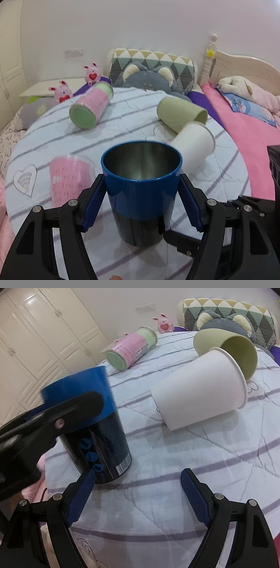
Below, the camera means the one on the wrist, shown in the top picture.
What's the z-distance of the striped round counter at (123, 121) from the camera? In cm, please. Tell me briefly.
That's 31.3cm.

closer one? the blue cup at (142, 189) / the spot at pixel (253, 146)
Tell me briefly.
The blue cup at (142, 189) is the nearer one.

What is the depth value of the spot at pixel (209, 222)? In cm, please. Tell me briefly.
That's 5.8cm.

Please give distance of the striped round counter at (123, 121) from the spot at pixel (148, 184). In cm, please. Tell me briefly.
roughly 24.6cm

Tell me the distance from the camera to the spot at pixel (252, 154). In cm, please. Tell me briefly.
Its depth is about 47.8cm.

